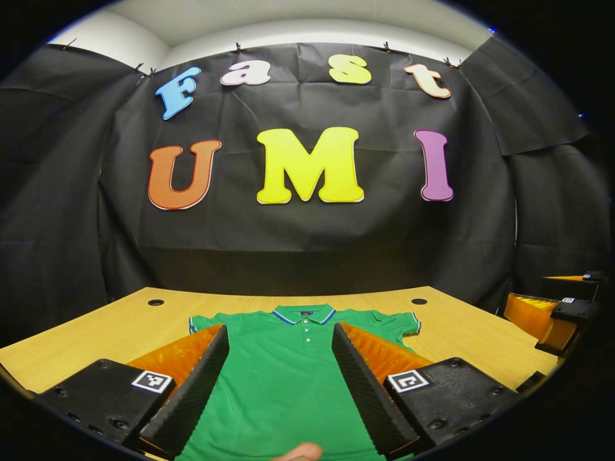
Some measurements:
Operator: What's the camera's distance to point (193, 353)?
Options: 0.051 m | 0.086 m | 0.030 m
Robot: 0.086 m
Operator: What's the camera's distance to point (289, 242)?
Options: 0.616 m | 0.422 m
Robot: 0.616 m
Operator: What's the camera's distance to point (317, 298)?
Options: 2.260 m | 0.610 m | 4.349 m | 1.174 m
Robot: 0.610 m
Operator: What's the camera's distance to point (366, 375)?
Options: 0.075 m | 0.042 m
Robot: 0.075 m
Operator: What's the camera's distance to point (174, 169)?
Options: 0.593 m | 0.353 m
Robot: 0.593 m
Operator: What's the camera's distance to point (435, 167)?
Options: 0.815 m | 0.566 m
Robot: 0.566 m
